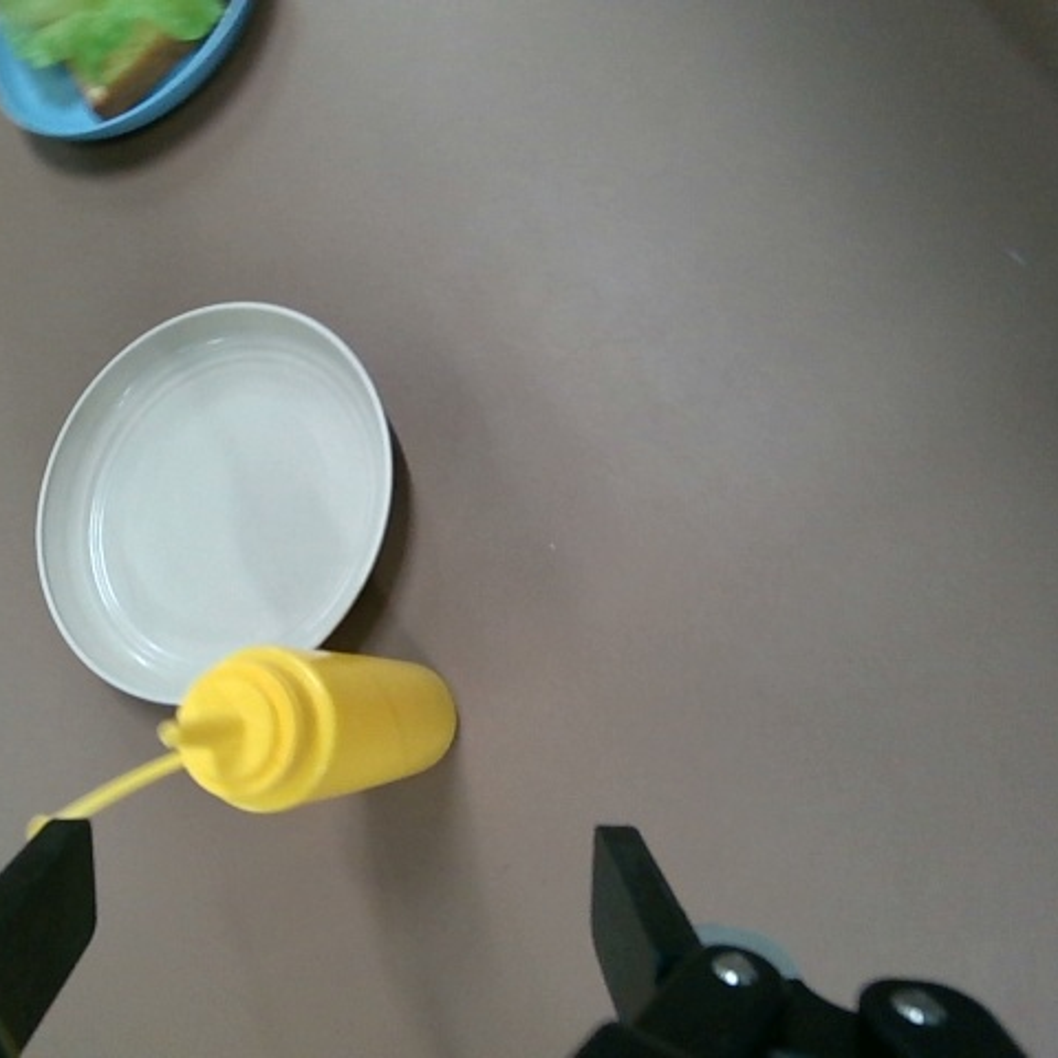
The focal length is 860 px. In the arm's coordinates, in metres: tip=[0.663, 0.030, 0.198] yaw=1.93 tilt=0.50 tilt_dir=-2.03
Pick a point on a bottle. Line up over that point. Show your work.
Bottle: at (322, 728)
Spot straight below the gripper: (548, 789)
Error right in the picture: about -0.040 m
Error up in the picture: about 0.024 m
Picture right, in the arm's axes = (cos(yaw), sin(yaw)) = (cos(1.93), sin(1.93)) = (-0.352, 0.936)
Picture up, in the arm's axes = (-sin(yaw), cos(yaw)) = (-0.936, -0.352)
Move = error right * picture right + error up * picture up = -0.040 * (-0.352, 0.936) + 0.024 * (-0.936, -0.352) = (-0.008, -0.046) m
New position = tip + move = (0.663, 0.030) + (-0.008, -0.046) = (0.655, -0.016) m
Length of the move = sqrt((-0.008)^2 + (-0.046)^2) = 0.047 m
Already lined up (within 0.02 m)? 0.047 >= 0.02, so no
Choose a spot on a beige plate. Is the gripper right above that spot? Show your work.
Beige plate: at (223, 497)
Spot straight below the gripper: (548, 789)
Error right in the picture: about -0.153 m
Error up in the picture: about 0.139 m
Picture right, in the arm's axes = (cos(yaw), sin(yaw)) = (cos(1.93), sin(1.93)) = (-0.352, 0.936)
Picture up, in the arm's axes = (-sin(yaw), cos(yaw)) = (-0.936, -0.352)
Move = error right * picture right + error up * picture up = -0.153 * (-0.352, 0.936) + 0.139 * (-0.936, -0.352) = (-0.076, -0.192) m
New position = tip + move = (0.663, 0.030) + (-0.076, -0.192) = (0.587, -0.162) m
Length of the move = sqrt((-0.076)^2 + (-0.192)^2) = 0.206 m
Lined up (within 0.02 m)? 0.206 >= 0.02, so no
